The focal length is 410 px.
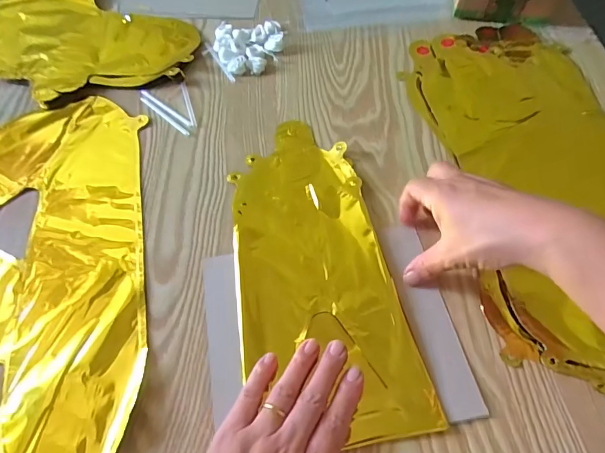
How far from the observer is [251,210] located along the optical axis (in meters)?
0.389

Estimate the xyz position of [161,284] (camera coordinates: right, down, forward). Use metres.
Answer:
(-0.121, 0.050, 0.356)

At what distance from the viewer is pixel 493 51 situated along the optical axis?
50.3 centimetres

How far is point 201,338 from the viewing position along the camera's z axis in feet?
1.093

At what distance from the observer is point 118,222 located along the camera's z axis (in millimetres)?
392

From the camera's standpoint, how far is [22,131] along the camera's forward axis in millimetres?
463

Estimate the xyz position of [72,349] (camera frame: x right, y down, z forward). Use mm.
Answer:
(-182, 97, 328)

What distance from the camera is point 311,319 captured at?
1.097ft

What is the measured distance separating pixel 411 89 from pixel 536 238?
11.00 inches

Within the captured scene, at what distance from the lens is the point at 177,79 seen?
492 millimetres

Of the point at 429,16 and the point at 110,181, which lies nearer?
the point at 110,181

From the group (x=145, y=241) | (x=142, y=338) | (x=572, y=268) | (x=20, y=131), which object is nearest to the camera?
(x=572, y=268)

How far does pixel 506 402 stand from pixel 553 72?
1.263ft

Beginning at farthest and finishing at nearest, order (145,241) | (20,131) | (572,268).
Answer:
(20,131) > (145,241) > (572,268)

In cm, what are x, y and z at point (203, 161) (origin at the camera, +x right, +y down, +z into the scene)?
(-10.3, -6.7, 43.1)

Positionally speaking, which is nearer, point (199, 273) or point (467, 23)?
point (199, 273)

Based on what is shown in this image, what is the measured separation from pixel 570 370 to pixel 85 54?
607 mm

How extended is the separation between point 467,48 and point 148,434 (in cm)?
52.7

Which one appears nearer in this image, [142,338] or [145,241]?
[142,338]

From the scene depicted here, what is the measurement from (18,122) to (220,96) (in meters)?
0.230

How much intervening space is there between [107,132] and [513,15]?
0.515m

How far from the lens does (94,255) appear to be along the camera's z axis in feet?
1.233

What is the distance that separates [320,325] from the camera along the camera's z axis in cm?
33.1
